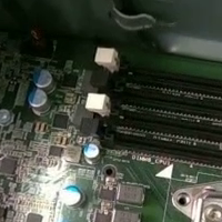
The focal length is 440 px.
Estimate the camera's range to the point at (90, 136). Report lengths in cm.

Roughly 17.4 centimetres.

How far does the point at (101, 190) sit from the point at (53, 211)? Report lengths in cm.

That's roughly 2.1 centimetres.

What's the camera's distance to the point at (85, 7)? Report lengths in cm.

17.9 centimetres.

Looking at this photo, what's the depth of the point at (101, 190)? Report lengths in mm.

The depth is 180 millimetres.

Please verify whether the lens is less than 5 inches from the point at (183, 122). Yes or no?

No.

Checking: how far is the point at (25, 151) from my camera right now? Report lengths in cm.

It's about 18.9 centimetres away.

